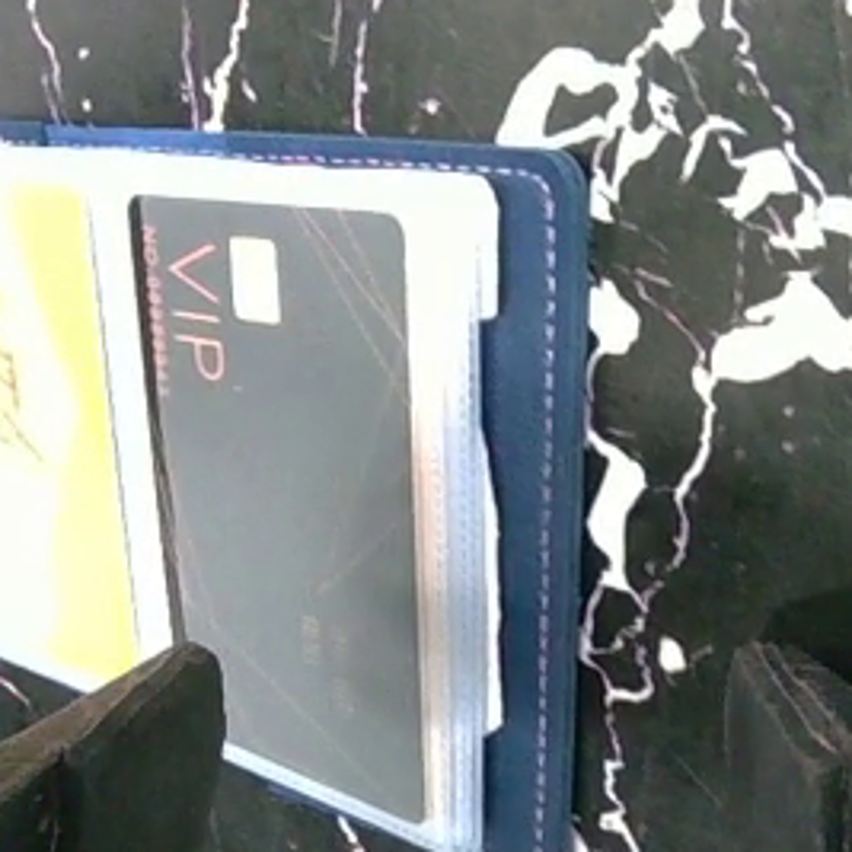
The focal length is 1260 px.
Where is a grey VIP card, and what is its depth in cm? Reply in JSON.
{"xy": [279, 355], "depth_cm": 17.6}
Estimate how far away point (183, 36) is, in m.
0.18
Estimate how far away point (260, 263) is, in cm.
17.4
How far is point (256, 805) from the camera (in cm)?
22.3
